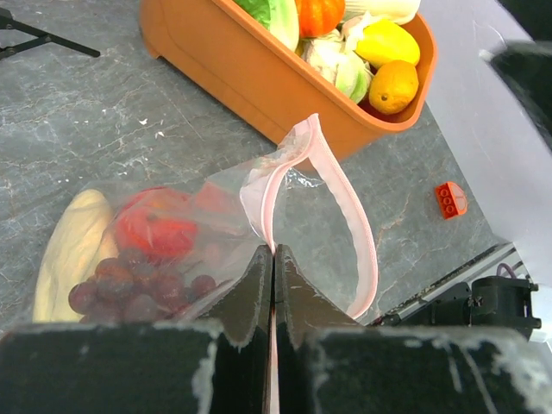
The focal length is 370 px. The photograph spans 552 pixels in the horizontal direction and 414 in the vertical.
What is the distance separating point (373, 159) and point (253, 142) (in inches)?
9.13

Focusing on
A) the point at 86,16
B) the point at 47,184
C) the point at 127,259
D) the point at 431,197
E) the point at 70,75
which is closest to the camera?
the point at 127,259

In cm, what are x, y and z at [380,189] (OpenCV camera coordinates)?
(17.7, -3.0, 62.8)

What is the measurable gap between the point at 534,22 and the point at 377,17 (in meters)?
0.319

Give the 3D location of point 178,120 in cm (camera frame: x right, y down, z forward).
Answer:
(-12.8, -11.4, 48.9)

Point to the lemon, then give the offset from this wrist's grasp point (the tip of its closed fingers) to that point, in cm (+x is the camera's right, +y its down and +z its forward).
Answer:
[385,41], offset (14.8, -24.2, 35.1)

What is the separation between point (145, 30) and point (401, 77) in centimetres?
33.1

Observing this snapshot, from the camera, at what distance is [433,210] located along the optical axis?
0.677 metres

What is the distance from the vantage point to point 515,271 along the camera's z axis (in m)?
0.731

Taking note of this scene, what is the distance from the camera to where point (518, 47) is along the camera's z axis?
0.173 m

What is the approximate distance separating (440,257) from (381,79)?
13.24 inches

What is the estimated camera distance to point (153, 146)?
1.512ft

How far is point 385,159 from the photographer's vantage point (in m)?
0.662

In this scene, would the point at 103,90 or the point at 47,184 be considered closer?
the point at 47,184

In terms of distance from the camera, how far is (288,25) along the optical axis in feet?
1.406

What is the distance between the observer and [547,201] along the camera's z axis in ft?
2.259

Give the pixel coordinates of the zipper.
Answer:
[355,233]

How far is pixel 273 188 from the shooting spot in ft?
0.509

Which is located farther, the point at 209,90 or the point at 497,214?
the point at 497,214
